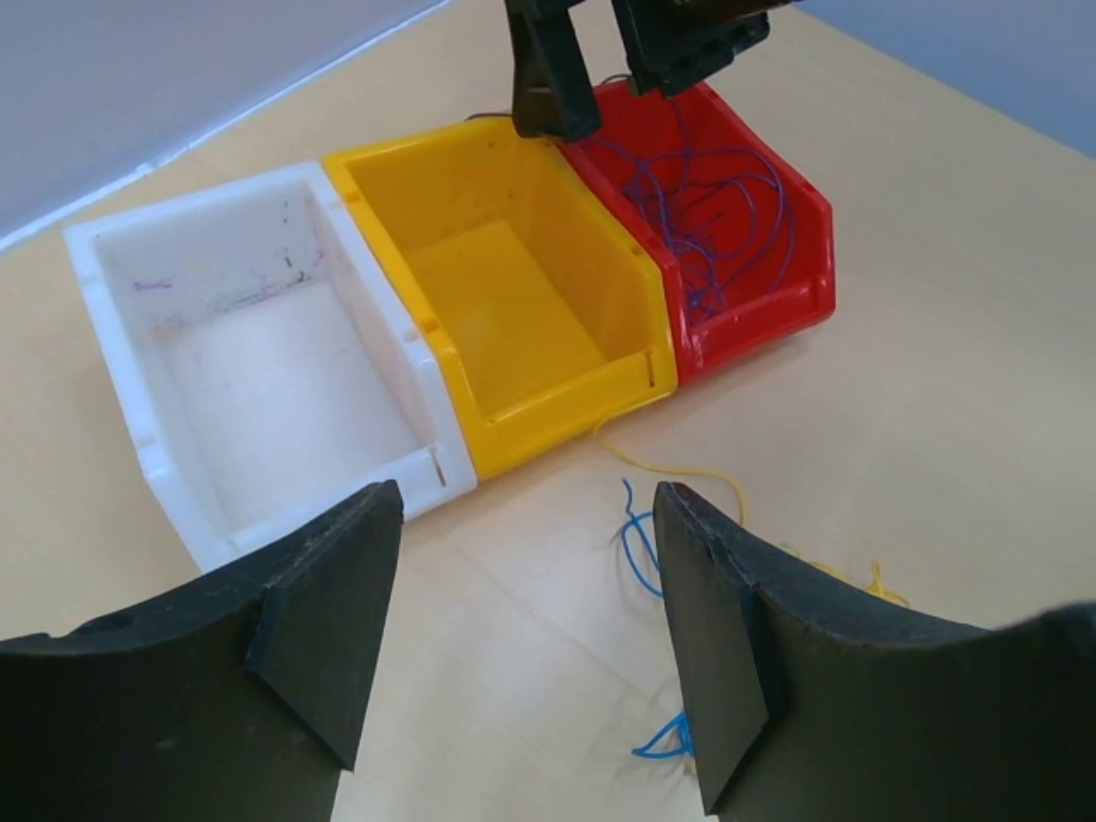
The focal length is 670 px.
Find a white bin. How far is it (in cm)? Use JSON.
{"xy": [279, 384], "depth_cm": 36.2}
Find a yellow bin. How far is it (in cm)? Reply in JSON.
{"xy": [535, 298], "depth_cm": 41.0}
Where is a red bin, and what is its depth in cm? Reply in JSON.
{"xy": [690, 144], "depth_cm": 42.2}
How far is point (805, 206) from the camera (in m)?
0.378
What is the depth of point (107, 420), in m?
0.340
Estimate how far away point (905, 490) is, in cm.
37.9
